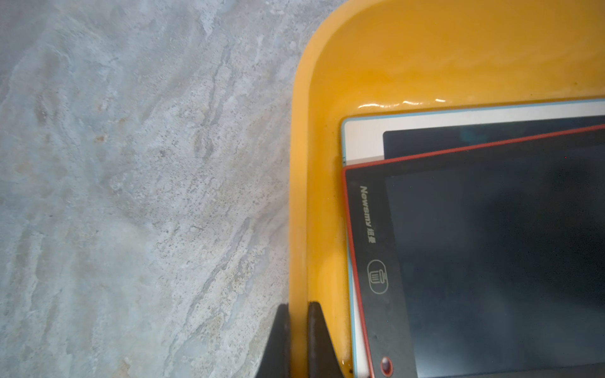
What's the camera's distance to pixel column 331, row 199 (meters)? 0.162 meters.
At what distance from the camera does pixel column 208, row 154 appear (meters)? 0.179 meters.
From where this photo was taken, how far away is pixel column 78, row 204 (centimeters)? 18.7 centimeters.
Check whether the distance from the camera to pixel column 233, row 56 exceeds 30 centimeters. Nope.
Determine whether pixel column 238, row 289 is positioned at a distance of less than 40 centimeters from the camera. Yep.
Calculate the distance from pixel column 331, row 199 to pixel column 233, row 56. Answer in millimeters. 144 millimeters.
